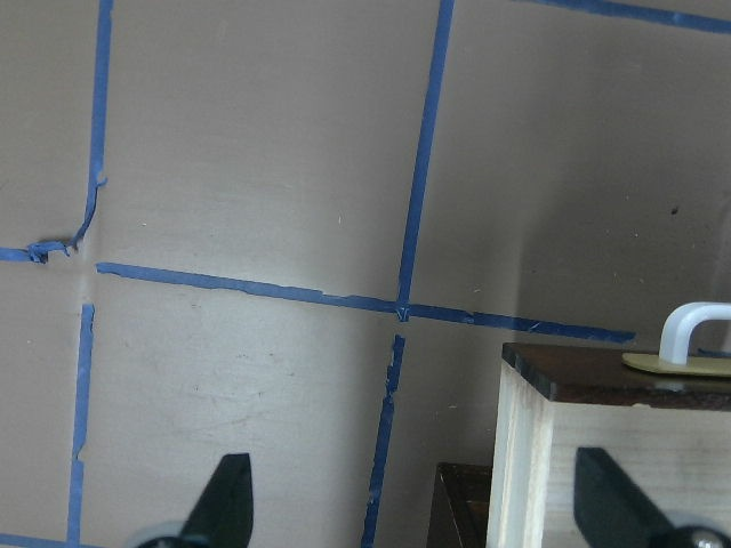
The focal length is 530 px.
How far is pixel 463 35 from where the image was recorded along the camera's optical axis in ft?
1.252

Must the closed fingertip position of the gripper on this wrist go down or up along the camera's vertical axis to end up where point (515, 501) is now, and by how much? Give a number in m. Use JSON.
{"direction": "down", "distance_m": 0.057}

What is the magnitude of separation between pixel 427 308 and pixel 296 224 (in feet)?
0.392

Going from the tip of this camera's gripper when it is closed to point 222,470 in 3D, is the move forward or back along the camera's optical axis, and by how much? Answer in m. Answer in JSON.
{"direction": "back", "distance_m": 0.025}

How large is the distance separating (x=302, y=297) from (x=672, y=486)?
26.9 centimetres

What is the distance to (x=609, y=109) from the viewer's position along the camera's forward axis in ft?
1.279

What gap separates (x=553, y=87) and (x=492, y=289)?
0.508ft

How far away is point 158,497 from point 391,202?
0.302 m

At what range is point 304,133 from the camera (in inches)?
15.37

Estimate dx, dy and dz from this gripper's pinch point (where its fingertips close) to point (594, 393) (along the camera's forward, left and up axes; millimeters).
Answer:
(65, -84, 8)

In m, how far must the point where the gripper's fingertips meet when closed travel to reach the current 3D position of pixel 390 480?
0.290

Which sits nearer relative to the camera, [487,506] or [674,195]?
[487,506]

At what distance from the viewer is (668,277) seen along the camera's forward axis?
40.8cm

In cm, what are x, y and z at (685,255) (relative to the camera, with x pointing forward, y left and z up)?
(40.5, -24.3, 1.6)

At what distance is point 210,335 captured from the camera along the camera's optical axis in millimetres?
411

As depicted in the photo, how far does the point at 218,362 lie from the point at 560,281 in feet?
0.893

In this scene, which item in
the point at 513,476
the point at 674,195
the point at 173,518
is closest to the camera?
the point at 513,476

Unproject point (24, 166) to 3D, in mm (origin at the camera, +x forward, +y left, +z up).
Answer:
(392, 255, 82)

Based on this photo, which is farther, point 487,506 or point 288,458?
point 288,458

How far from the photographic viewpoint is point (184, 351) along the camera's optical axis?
1.354 ft

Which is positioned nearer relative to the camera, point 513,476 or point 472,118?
point 513,476

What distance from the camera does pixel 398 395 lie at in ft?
1.376

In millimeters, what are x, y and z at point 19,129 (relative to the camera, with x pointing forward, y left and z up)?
(388, 256, 108)

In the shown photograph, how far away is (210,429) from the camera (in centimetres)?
42.2

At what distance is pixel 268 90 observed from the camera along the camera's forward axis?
386 mm

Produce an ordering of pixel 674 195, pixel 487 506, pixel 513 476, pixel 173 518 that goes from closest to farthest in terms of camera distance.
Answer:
1. pixel 513 476
2. pixel 487 506
3. pixel 674 195
4. pixel 173 518

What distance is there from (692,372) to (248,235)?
297mm
